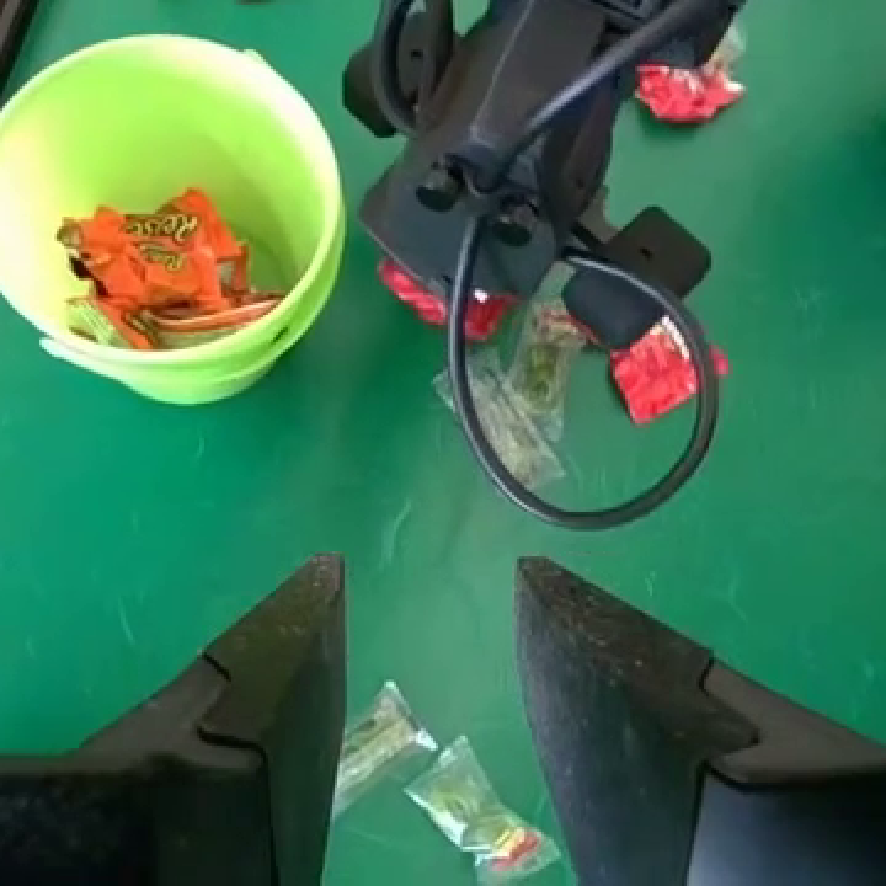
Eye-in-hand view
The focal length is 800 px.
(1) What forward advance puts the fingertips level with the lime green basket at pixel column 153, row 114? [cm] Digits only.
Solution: 30
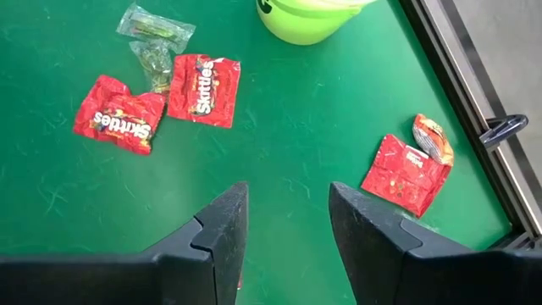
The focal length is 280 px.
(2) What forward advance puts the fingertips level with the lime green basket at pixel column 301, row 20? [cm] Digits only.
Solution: 21
